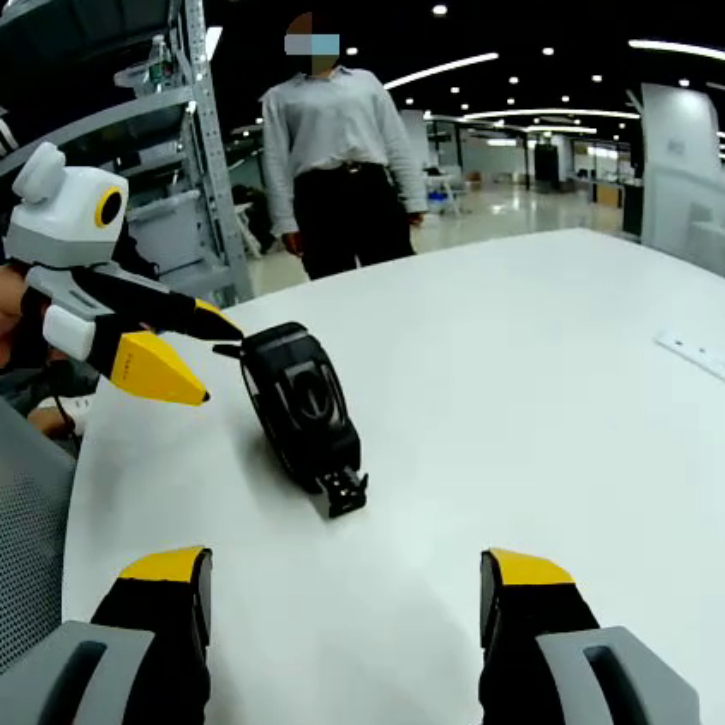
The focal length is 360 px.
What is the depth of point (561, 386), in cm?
27.1
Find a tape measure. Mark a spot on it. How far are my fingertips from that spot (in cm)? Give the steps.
Where the fingertips would meet: at (359, 534), depth ≈ 12.5 cm
Tape measure: at (304, 401), depth ≈ 20.8 cm
Forward = object depth - fingertip depth = 20.8 - 12.5 = 8.3 cm
Right of the fingertips ≈ -3.0 cm
Down from the fingertips ≈ -4.2 cm
Straight-line distance = sqrt(forward^2 + right^2 + down^2) = sqrt(8.3^2 + (-3.0)^2 + (-4.2)^2) = 9.8 cm
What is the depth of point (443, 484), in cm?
21.5
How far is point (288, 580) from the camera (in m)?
0.17
